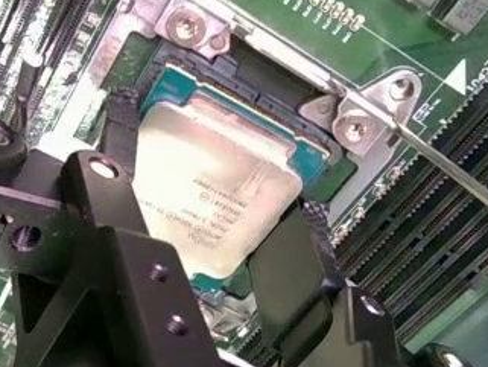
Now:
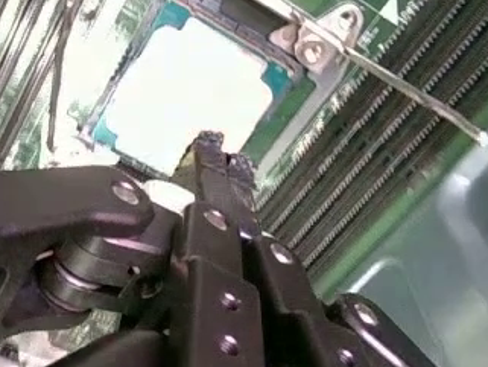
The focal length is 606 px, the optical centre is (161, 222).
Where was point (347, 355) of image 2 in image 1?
on the gripper
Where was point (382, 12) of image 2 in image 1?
[447, 80]
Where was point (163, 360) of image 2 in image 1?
on the gripper
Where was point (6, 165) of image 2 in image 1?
out of view
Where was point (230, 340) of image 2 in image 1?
on the gripper
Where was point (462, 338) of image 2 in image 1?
out of view
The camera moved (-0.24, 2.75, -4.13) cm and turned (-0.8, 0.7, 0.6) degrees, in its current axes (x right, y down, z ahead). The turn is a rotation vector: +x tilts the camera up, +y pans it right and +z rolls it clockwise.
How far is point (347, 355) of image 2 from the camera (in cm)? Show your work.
In image 1: it moves with the camera, so can't triangulate
Estimated depth: about 9.5 cm
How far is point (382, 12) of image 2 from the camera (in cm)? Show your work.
In image 1: (447, 80)
Lens distortion: small
Without the rotation = (447, 80) rotated by (0.8, -0.7, -0.6) degrees = (437, 69)
Shift in y = 69 - 12 = 57 px
Pixels from centre = 69 - 222 = -153 px
Depth = (focal length * move down - pixels from centre * move ahead) / shift = (606 * 2.75 - (-153) * (-4.13)) / 57 = (1666.5 - 631.89) / 57 = 1034.61 / 57 = 18.2 cm
